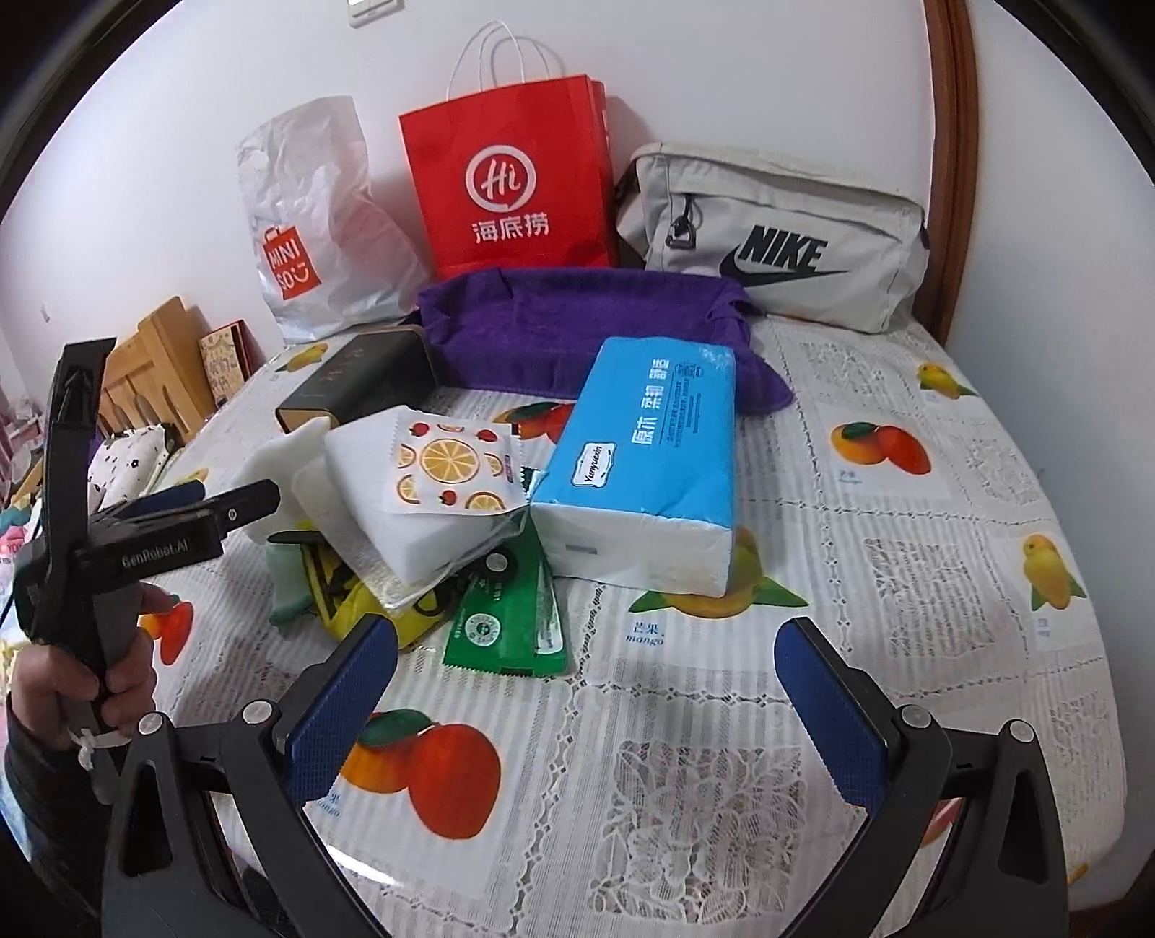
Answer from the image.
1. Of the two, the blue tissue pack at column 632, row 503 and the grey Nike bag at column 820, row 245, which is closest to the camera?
the blue tissue pack
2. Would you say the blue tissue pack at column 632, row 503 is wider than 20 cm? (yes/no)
No.
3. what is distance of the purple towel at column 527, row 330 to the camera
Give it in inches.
It's 16.7 in away.
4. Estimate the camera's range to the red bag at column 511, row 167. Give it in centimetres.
The camera is 40.1 cm from the red bag at column 511, row 167.
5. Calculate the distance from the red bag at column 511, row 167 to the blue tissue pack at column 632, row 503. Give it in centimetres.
Roughly 44.3 cm in a straight line.
